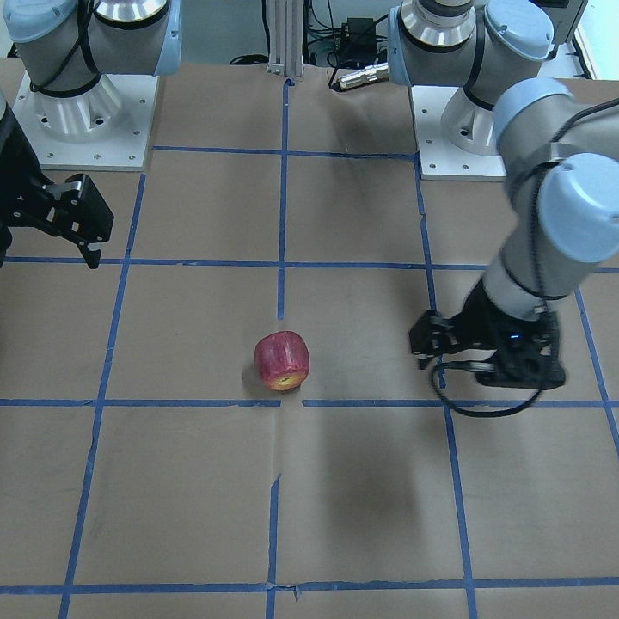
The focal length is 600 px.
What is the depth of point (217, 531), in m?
0.764
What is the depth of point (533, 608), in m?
0.737
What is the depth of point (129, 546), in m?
0.749
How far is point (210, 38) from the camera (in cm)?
228.1
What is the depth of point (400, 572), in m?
0.748
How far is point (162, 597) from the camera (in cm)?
72.2
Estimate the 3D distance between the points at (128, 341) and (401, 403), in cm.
41.6
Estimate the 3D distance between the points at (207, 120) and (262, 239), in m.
0.295
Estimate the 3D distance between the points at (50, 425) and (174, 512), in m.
0.216
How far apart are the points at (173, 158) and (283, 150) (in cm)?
19.7
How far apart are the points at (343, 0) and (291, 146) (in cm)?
160.5
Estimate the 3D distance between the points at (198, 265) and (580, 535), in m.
0.674
